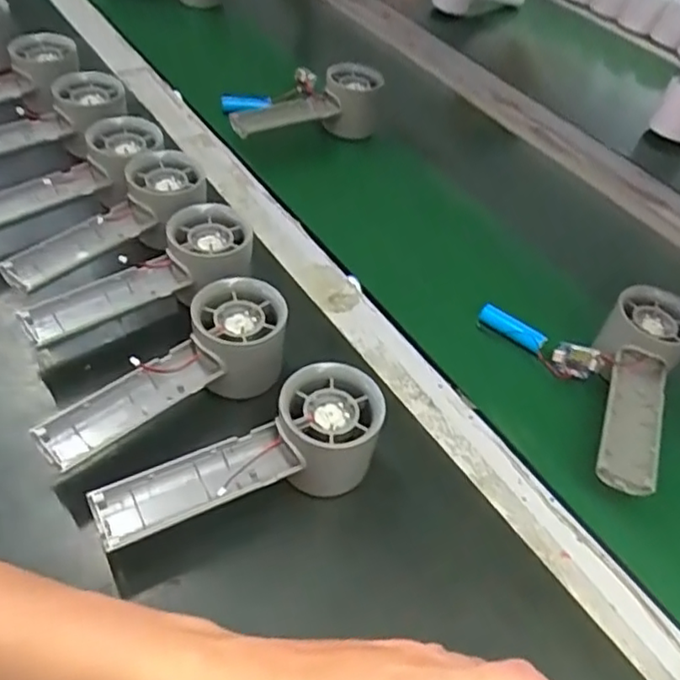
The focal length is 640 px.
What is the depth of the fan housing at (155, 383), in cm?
38.4
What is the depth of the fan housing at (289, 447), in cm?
35.4
